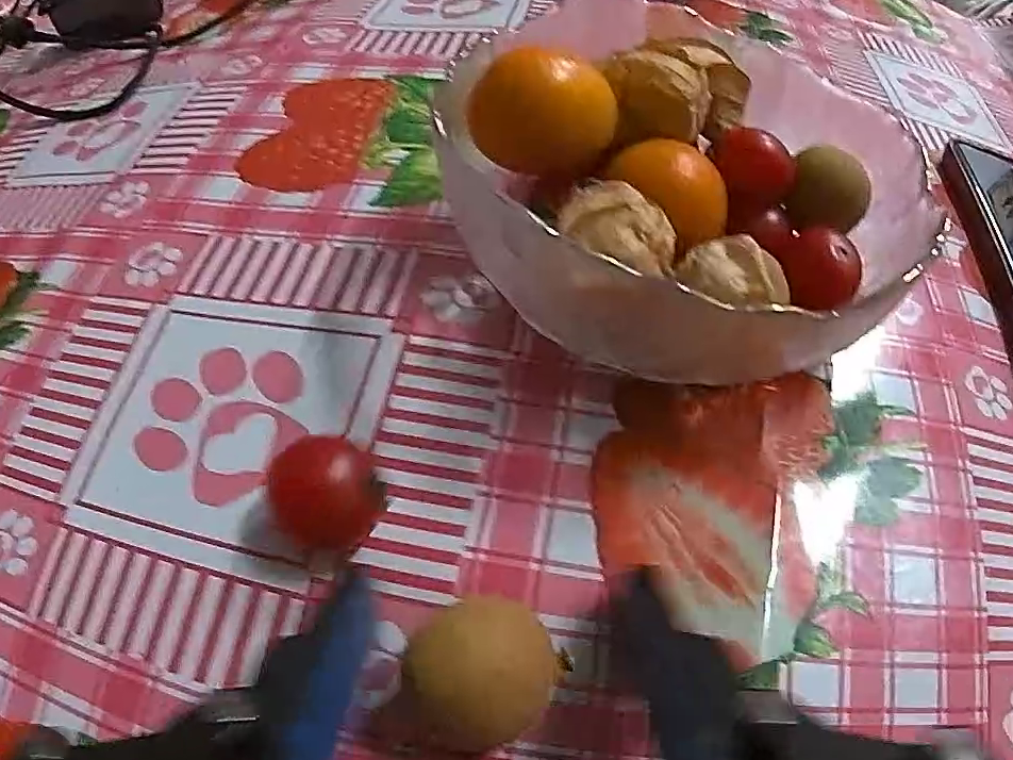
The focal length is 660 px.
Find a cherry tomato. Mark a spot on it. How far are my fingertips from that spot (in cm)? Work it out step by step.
Where the fingertips would meet: pixel (501, 592), depth ≈ 12.9 cm
Cherry tomato: pixel (326, 490), depth ≈ 12.0 cm
Forward = object depth − fingertip depth = 12.0 − 12.9 = -0.9 cm
Right of the fingertips ≈ -3.3 cm
Down from the fingertips ≈ -2.2 cm
Total distance = √(forward² + right² + down²) = √((-0.9)² + (-3.3)² + (-2.2)²) = 4.1 cm
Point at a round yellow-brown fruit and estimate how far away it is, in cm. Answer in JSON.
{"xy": [480, 676], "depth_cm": 9.7}
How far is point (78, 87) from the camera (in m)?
0.256
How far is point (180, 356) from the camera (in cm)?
15.9
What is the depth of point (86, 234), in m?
0.187
